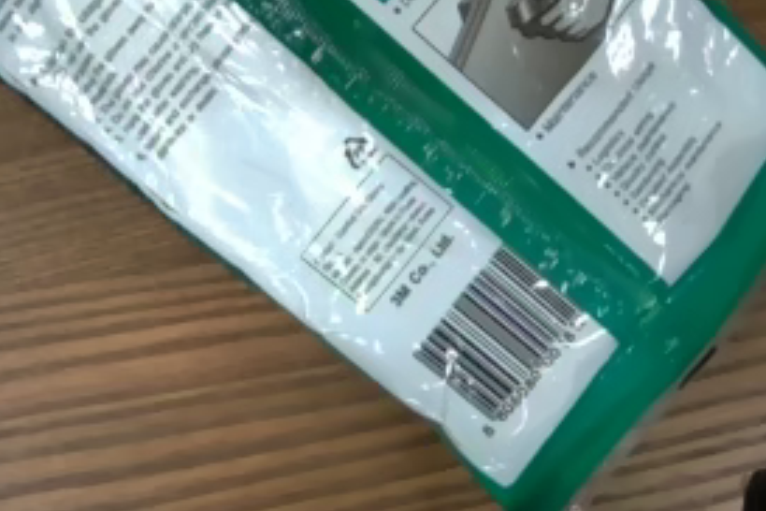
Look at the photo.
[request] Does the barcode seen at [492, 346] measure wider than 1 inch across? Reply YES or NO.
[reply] YES
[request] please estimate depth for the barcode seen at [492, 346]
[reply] about 9.1 inches
